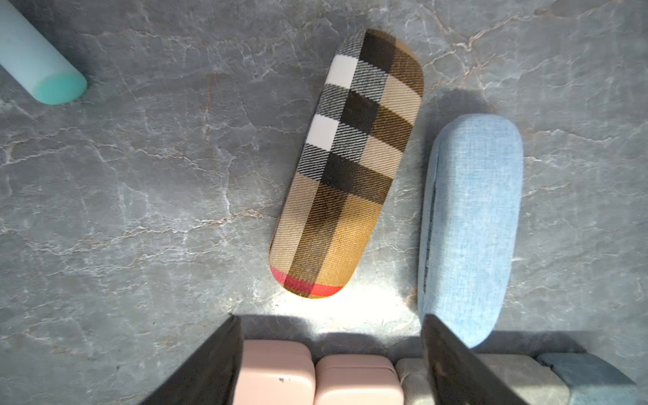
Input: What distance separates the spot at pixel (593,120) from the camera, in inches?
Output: 7.2
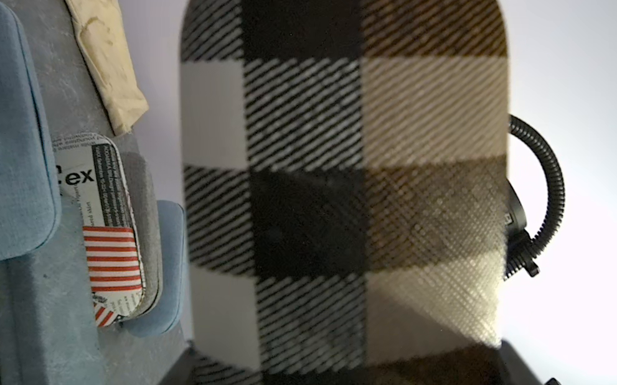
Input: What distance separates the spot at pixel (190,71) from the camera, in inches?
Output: 2.4
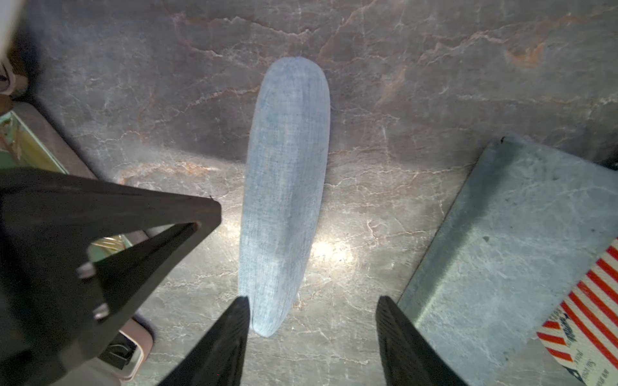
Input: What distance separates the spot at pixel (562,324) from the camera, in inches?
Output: 5.4
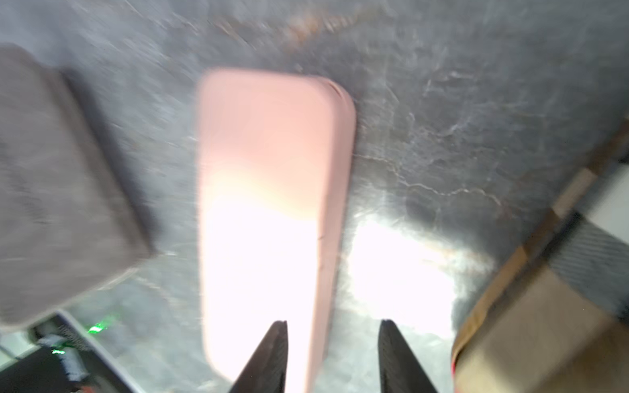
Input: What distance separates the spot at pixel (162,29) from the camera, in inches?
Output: 6.4
